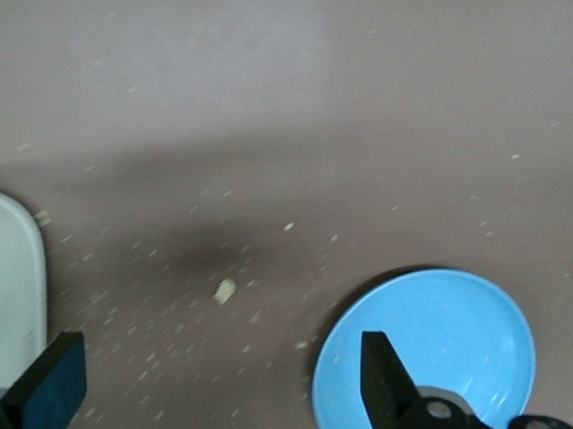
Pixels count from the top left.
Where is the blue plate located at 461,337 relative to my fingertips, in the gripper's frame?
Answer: Right: 19.4 centimeters; down: 11.4 centimeters; forward: 24.1 centimeters.
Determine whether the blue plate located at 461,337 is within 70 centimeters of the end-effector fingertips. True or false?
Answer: True.
